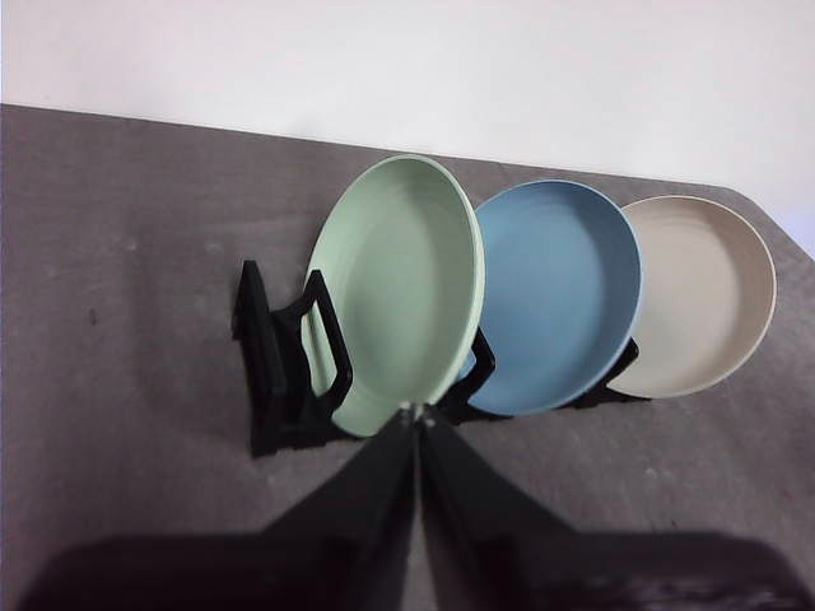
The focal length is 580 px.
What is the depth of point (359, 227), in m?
0.464
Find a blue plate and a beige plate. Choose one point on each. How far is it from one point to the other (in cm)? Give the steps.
Blue plate: at (564, 267), depth: about 47.4 cm
Beige plate: at (708, 299), depth: about 53.7 cm
Gap across the image: about 15.0 cm
Depth gap = 53.7 - 47.4 = 6.3 cm
Distance = sqrt(gap across the image^2 + depth gap^2) = sqrt(15.0^2 + 6.3^2) = 16.3 cm
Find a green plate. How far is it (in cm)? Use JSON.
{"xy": [397, 255], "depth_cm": 43.3}
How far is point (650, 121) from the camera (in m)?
0.873
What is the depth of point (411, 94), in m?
0.718
